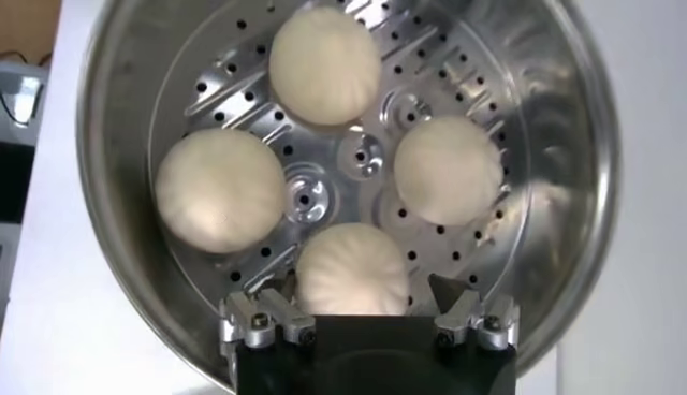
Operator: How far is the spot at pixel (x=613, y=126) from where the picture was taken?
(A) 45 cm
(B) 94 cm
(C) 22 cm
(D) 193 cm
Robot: C
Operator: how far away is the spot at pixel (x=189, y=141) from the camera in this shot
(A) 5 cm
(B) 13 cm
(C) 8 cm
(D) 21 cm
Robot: D
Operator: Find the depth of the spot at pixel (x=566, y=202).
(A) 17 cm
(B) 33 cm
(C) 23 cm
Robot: C
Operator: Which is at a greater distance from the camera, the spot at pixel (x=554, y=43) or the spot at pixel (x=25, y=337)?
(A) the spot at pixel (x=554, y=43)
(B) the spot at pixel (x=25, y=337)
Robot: B
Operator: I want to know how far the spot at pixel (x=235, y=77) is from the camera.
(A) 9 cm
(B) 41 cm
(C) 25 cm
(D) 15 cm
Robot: C
